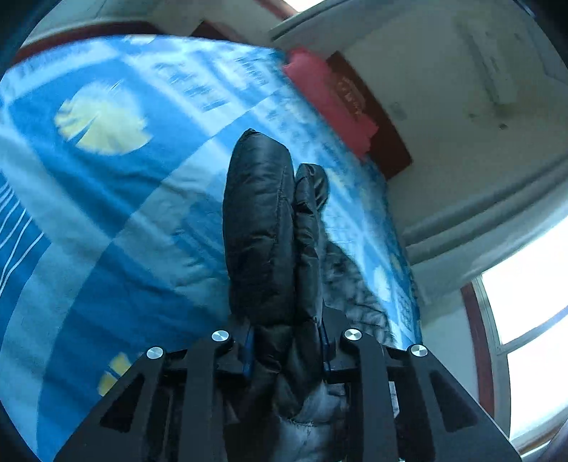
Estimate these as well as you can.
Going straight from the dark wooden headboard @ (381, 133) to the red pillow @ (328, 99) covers 66 cm.
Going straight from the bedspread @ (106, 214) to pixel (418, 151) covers 210 cm.
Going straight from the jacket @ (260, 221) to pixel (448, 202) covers 146 cm.
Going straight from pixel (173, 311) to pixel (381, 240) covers 83 cm.
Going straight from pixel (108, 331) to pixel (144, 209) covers 12 cm.
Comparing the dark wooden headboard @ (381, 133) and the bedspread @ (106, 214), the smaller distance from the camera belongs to the bedspread.
